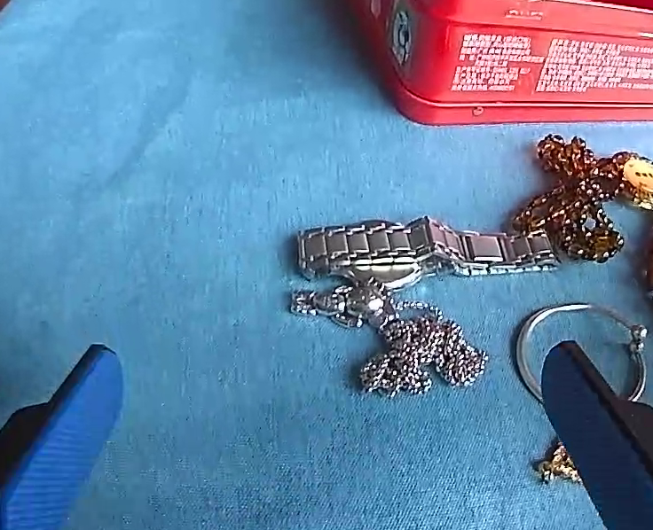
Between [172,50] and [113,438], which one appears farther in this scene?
[172,50]

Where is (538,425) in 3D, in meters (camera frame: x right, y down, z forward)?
(0.065, 0.051, 0.155)

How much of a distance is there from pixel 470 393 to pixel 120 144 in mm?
169

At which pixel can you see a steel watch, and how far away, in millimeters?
(404, 252), 183 millimeters

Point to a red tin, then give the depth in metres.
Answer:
[554,52], 0.213 metres

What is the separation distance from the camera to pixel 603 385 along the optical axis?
88mm

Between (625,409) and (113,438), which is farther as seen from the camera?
(113,438)

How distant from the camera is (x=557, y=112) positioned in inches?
9.54

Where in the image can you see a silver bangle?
(581, 309)

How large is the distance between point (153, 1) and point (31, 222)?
0.603 feet

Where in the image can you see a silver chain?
[413,358]

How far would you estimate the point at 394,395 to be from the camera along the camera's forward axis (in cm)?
15.9

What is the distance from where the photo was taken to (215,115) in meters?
0.231

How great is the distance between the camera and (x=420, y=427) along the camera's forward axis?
15.4cm

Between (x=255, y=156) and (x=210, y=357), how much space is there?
0.299ft

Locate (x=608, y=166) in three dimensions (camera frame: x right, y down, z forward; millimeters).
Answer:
(124, -40, 214)

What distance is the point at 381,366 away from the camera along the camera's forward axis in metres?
0.159

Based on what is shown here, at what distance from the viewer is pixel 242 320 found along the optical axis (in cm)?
17.2

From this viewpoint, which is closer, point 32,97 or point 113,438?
point 113,438

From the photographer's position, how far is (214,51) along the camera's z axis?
0.868 ft

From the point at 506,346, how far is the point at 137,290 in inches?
4.83
